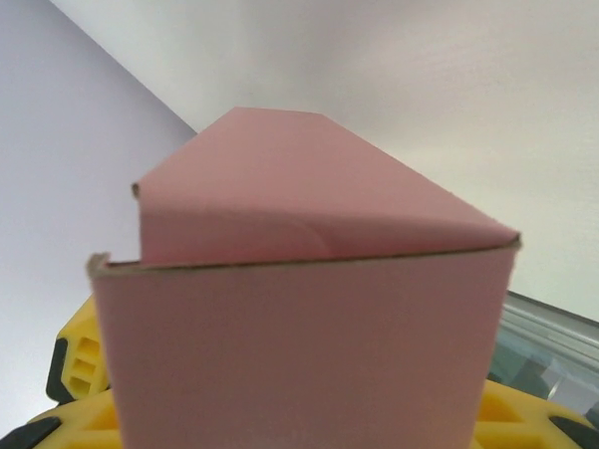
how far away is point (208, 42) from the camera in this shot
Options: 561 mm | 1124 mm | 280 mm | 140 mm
280 mm
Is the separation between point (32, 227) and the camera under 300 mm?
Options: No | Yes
No
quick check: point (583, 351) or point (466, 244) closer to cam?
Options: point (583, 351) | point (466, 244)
point (466, 244)
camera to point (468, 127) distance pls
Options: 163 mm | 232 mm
163 mm
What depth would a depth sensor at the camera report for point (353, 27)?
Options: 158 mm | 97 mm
158 mm
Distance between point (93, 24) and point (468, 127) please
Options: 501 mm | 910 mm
501 mm
